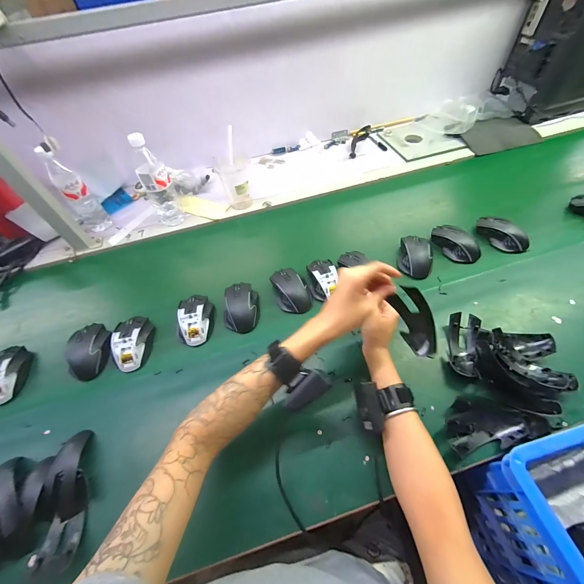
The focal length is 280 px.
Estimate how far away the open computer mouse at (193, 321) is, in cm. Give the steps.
Opposite edges: (195, 295), (195, 347)
True size ≈ 11.0 cm
Size in pixels = 347 − 295 = 52 px
Distance = focal length × true size / size in pixels = 280 × 11.0 / 52 = 59.2 cm
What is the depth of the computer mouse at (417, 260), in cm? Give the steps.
Opposite edges: (414, 235), (414, 279)
True size ≈ 10.0 cm
Size in pixels = 279 − 235 = 44 px
Distance = focal length × true size / size in pixels = 280 × 10.0 / 44 = 63.6 cm
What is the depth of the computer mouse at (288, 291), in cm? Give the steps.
Opposite edges: (285, 268), (299, 314)
True size ≈ 10.4 cm
Size in pixels = √((299 − 285)² + (314 − 268)²) = 48 px
Distance = focal length × true size / size in pixels = 280 × 10.4 / 48 = 60.7 cm
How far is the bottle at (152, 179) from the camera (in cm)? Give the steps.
Opposite edges: (132, 133), (178, 225)
True size ≈ 27.1 cm
Size in pixels = √((178 − 132)² + (225 − 133)²) = 103 px
Distance = focal length × true size / size in pixels = 280 × 27.1 / 103 = 73.7 cm
